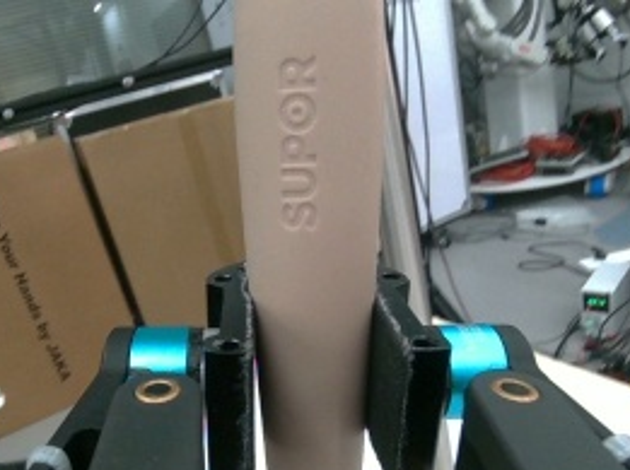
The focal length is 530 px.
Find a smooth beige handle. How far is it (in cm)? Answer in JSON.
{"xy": [310, 66], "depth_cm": 7.4}
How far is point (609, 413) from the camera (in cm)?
40.0
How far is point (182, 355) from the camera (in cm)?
8.1
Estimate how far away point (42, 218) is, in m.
1.75
